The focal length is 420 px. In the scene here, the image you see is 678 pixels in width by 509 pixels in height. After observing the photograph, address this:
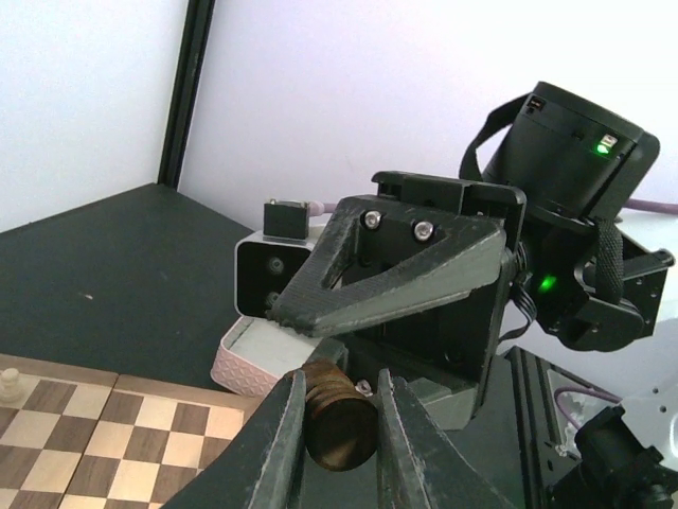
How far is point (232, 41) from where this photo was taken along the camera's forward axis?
0.693 metres

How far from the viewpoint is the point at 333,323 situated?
4.30 inches

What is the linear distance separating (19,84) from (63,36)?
0.079m

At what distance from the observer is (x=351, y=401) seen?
0.079 m

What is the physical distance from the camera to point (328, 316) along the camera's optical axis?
0.357 ft

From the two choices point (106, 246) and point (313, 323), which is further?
point (106, 246)

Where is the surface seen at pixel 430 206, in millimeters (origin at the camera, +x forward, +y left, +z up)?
(175, -38, 21)

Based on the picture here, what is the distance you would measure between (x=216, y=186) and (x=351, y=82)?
1.072 ft

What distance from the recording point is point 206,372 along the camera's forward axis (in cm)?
45.8

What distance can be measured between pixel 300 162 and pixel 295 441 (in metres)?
0.701

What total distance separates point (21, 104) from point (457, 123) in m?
0.583

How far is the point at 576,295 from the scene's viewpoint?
0.224 meters

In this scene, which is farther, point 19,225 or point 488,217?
point 19,225

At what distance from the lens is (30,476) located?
0.297m

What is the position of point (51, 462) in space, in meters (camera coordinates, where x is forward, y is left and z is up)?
(0.308, 0.217, -0.154)

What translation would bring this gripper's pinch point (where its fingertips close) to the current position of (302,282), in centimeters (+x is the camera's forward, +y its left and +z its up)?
(2.9, 1.2, 2.5)

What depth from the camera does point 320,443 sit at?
0.062 metres

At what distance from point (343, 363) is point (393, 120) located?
0.565 m

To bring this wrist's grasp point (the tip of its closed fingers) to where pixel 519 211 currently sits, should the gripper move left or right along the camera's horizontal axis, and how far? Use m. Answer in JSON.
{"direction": "right", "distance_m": 0.068}

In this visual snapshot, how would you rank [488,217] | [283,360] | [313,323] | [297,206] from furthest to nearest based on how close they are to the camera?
[283,360] → [297,206] → [488,217] → [313,323]

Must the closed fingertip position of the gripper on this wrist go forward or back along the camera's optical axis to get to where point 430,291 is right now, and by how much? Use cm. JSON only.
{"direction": "forward", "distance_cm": 3.1}

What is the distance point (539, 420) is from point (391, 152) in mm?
465

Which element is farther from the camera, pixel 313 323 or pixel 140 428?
pixel 140 428

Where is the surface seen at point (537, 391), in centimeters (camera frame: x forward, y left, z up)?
(65.6, -31.3, -21.4)

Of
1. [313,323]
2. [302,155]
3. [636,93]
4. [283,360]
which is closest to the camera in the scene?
[313,323]

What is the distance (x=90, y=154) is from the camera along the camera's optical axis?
63.0cm

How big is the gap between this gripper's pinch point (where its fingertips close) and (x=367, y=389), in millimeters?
76
